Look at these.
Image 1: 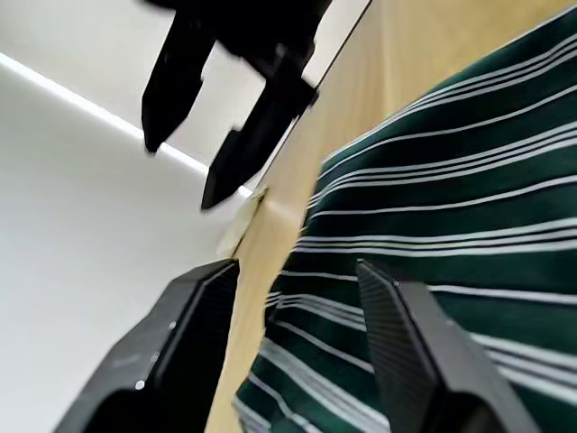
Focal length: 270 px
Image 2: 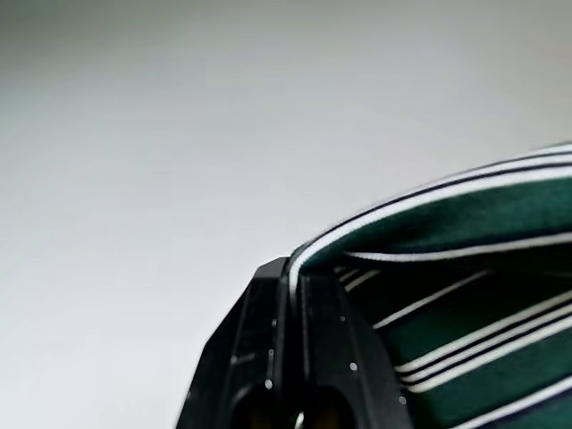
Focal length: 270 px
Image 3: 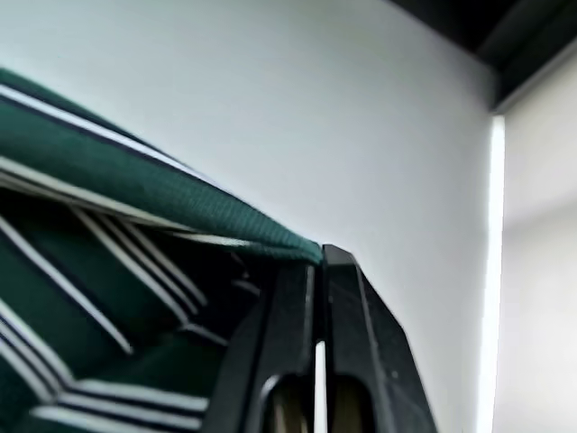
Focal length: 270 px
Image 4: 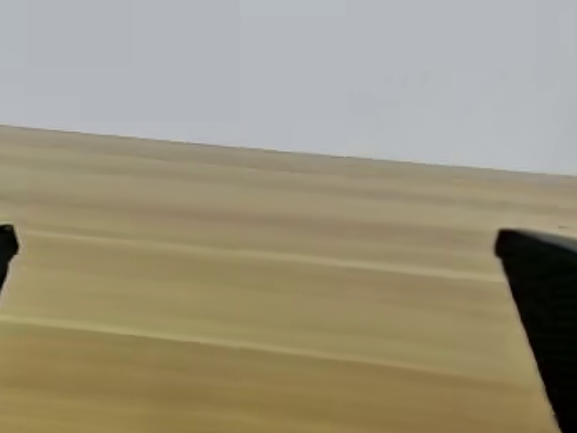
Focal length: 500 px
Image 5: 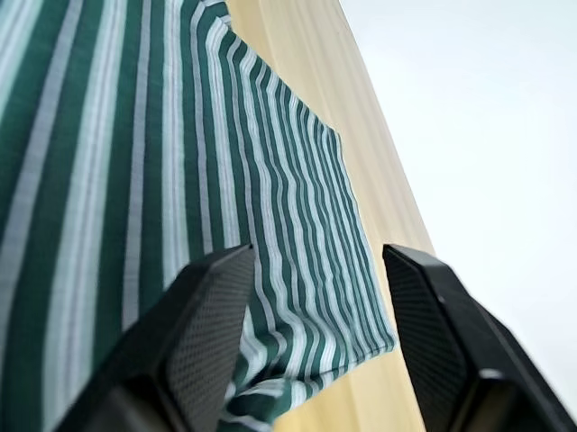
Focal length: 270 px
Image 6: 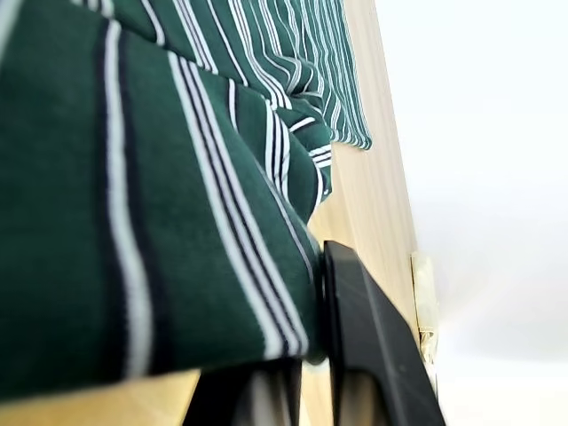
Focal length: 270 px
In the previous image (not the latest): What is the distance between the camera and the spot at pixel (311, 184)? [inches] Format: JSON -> {"estimate_in": 11.2}
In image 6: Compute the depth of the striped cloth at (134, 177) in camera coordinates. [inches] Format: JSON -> {"estimate_in": 2.7}
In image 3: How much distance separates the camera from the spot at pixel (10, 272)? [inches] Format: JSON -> {"estimate_in": 4.0}
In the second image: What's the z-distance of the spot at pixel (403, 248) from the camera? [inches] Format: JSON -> {"estimate_in": 3.0}
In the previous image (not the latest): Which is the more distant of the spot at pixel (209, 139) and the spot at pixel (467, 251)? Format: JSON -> {"estimate": "spot at pixel (467, 251)"}
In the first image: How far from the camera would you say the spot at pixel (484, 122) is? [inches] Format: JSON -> {"estimate_in": 5.4}
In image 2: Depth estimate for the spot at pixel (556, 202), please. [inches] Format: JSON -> {"estimate_in": 2.9}
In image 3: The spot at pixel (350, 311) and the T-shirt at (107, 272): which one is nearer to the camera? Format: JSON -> {"estimate": "spot at pixel (350, 311)"}
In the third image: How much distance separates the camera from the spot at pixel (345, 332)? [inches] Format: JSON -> {"estimate_in": 2.4}
